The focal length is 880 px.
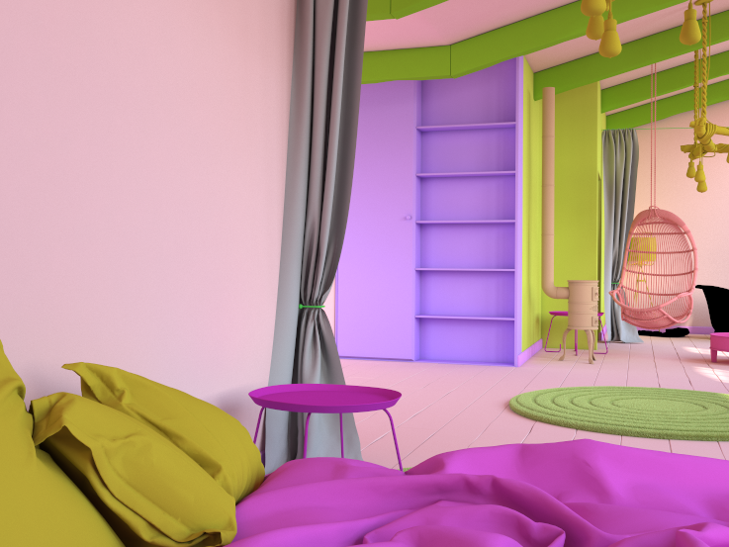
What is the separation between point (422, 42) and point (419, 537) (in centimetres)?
653

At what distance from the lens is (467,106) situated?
8.85 m

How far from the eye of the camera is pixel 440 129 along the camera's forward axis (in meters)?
8.81

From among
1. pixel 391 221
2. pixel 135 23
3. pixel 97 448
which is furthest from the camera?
pixel 391 221

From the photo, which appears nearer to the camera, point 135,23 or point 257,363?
point 135,23

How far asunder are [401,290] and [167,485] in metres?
6.99

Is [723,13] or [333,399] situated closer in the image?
[333,399]

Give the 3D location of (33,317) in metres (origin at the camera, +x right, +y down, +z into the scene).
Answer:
(-0.93, 0.12, 2.42)

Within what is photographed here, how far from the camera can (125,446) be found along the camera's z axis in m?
1.85

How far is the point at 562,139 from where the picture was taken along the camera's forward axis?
1050cm

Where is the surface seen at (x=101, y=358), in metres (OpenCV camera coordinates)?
(-0.83, 0.27, 2.74)

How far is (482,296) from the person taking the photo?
8.82m

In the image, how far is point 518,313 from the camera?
8.56 metres

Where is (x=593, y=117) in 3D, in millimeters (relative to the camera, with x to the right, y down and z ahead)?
(2676, -1829, 10398)

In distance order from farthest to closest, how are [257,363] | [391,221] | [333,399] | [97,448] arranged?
[391,221], [257,363], [333,399], [97,448]

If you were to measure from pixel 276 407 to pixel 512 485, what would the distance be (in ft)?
4.42

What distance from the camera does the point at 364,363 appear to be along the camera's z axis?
862 centimetres

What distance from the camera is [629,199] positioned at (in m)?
11.7

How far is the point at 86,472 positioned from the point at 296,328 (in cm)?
244

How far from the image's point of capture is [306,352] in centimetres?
416

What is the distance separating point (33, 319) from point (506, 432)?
3312mm

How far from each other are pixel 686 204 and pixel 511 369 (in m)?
6.23

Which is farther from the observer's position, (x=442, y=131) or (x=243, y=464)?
(x=442, y=131)
